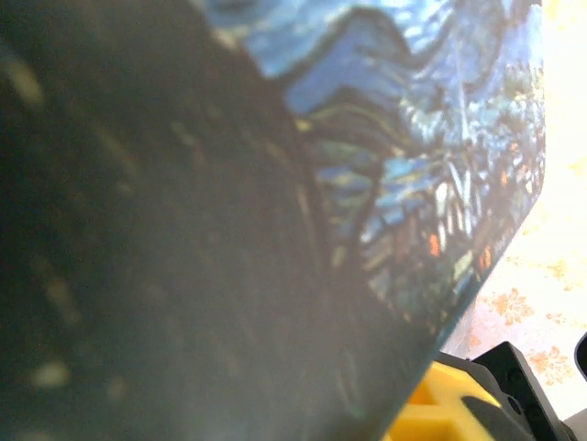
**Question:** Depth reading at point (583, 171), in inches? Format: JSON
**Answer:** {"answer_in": 18.9}

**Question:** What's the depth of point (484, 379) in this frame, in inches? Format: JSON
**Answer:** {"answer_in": 5.0}

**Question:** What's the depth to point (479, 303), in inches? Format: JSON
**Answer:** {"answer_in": 22.2}

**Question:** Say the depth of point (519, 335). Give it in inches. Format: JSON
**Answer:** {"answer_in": 21.0}

